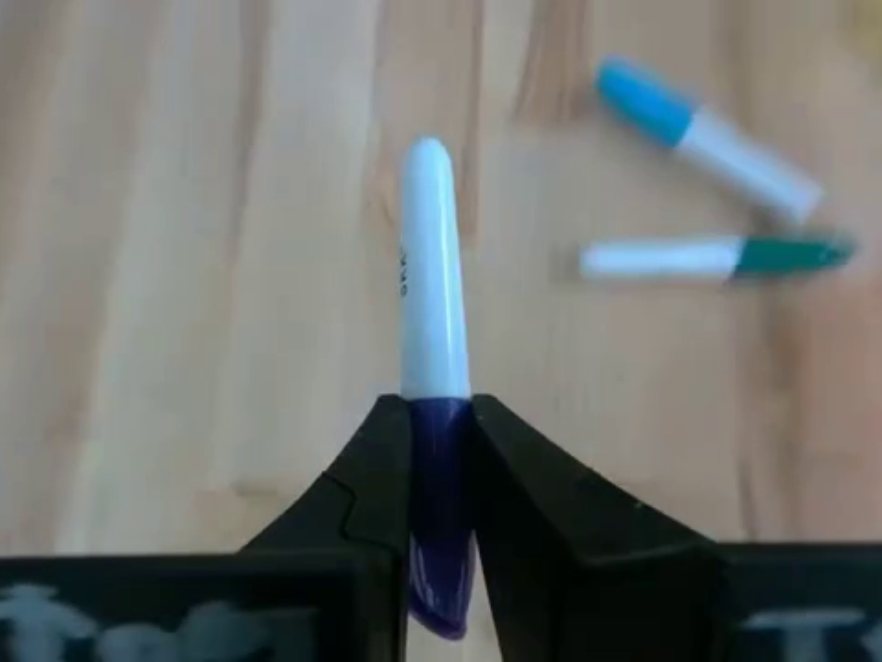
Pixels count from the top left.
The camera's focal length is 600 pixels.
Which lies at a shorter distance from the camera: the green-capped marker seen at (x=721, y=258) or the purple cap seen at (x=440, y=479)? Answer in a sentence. Between the green-capped marker seen at (x=721, y=258) and the purple cap seen at (x=440, y=479), the one closer to the camera is the purple cap.
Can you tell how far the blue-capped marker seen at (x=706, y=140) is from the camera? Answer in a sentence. In this image, the depth of the blue-capped marker seen at (x=706, y=140) is roughly 21.5 centimeters.
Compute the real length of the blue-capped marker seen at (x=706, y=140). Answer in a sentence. The maximum extent of the blue-capped marker seen at (x=706, y=140) is roughly 9.1 centimeters.
